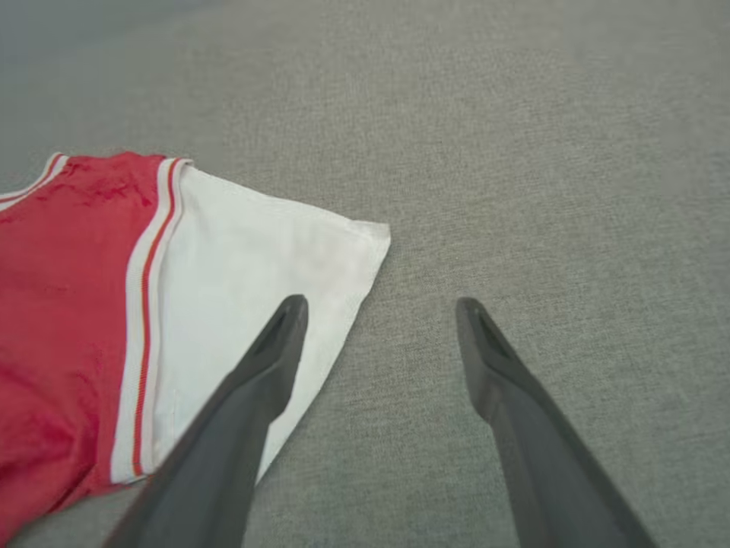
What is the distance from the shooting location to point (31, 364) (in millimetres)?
172

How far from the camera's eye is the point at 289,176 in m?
0.207

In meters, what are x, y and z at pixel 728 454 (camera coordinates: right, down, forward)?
(0.134, 0.067, 0.130)

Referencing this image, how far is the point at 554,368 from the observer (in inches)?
5.91

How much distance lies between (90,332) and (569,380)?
21.7 cm

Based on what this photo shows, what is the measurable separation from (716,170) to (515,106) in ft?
0.338

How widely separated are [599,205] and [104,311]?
0.246 meters

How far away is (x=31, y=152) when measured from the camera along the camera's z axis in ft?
0.841

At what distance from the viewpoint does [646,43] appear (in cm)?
22.0

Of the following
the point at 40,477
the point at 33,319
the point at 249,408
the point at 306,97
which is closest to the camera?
the point at 249,408

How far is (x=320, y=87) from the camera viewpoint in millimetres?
235

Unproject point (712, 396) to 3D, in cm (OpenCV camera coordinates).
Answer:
(13.4, 4.7, 13.7)

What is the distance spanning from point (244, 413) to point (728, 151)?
24.8 centimetres

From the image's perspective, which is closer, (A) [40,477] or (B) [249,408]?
(B) [249,408]

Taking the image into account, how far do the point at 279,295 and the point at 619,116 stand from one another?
7.99 inches

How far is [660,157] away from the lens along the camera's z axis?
183 mm

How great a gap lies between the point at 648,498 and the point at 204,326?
191mm

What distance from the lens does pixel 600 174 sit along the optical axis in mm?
183

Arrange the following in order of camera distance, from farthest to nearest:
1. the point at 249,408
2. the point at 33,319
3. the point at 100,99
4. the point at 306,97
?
the point at 100,99, the point at 306,97, the point at 33,319, the point at 249,408

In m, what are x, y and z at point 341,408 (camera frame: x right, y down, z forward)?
(-0.010, 0.056, 0.156)

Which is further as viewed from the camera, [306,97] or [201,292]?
[306,97]

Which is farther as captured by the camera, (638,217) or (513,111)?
(513,111)

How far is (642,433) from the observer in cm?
13.7
